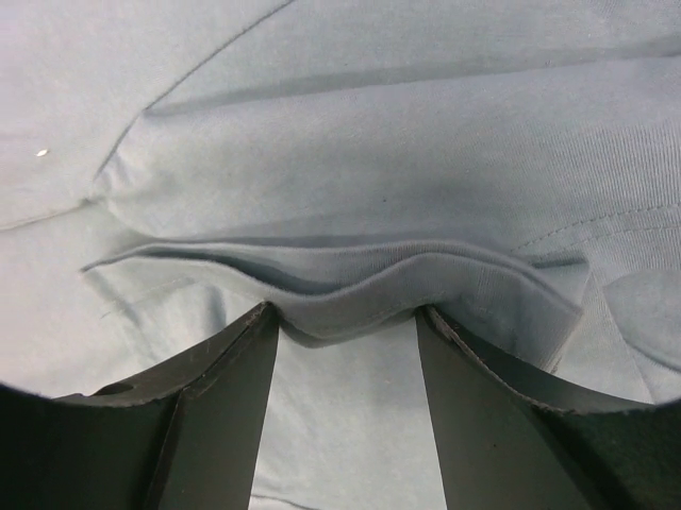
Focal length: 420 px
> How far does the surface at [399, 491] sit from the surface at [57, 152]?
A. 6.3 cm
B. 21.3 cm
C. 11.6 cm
B
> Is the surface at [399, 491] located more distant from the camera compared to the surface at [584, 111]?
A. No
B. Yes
B
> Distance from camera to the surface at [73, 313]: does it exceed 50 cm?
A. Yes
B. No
B
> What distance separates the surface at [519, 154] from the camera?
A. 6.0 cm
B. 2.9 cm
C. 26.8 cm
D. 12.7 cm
D
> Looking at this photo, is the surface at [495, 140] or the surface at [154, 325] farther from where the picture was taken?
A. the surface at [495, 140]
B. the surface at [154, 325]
B
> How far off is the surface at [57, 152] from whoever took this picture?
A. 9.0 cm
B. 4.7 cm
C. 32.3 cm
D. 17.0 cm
D
